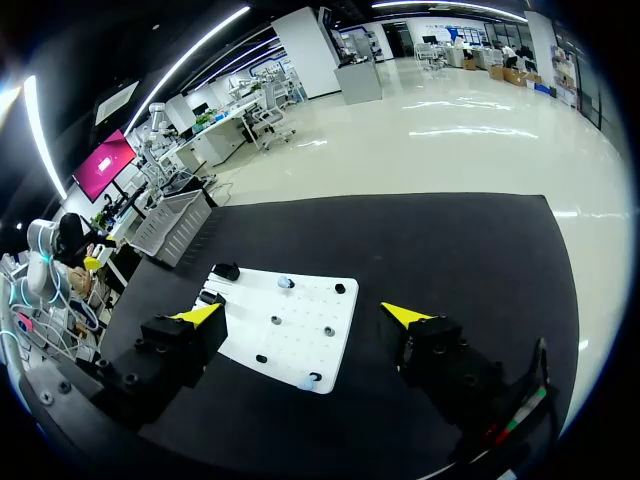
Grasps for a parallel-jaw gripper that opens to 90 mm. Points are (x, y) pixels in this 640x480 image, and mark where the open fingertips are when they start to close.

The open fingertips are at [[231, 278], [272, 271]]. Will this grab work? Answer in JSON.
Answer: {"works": false, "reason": "finger_hits_object"}

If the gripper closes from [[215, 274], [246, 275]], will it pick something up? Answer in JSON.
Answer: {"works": true}

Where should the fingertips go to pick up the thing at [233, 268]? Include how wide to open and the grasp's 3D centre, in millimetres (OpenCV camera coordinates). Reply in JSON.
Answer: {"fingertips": [[213, 280], [249, 263]], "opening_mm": 89, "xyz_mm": [-147, 74, 381]}

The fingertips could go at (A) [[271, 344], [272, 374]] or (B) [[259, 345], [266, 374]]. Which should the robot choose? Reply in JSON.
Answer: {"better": "B", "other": "slips"}

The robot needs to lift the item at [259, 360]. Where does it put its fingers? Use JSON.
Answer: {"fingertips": [[260, 349], [266, 370]]}

